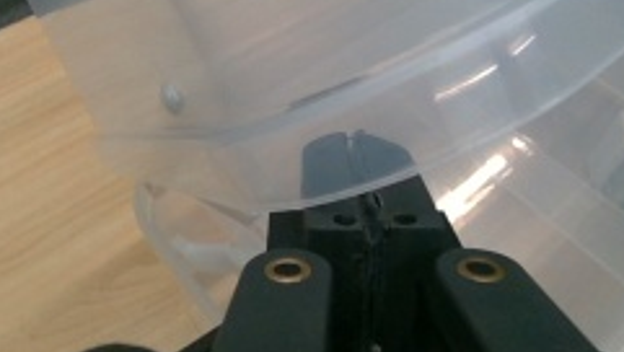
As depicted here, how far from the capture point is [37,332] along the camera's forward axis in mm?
285

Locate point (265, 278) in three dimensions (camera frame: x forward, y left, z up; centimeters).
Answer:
(7.4, 0.6, -1.3)

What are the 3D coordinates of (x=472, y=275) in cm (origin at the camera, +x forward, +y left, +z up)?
(7.5, -2.1, -1.3)

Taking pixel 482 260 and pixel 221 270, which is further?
pixel 221 270

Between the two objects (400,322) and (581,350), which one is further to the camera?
(400,322)

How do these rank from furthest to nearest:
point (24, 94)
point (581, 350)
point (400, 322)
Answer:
point (24, 94), point (400, 322), point (581, 350)

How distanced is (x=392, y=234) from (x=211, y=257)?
247mm

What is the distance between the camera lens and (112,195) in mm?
334

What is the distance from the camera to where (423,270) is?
85 millimetres

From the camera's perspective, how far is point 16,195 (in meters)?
0.331

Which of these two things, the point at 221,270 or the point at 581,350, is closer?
the point at 581,350

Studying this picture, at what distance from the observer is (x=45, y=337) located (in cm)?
28.4

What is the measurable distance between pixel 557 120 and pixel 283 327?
1.214 feet

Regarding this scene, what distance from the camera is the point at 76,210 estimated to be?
0.328 meters

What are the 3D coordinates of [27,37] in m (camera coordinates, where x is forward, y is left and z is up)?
(0.410, 0.216, 0.105)

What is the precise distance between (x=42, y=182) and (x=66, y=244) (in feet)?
0.161

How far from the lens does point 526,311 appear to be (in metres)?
0.067

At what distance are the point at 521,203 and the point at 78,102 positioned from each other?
297 millimetres

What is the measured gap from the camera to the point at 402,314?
0.281 ft

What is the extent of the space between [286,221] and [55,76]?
350 millimetres

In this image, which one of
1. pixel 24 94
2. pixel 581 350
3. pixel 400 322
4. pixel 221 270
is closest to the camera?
pixel 581 350

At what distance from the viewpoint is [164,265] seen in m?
0.310
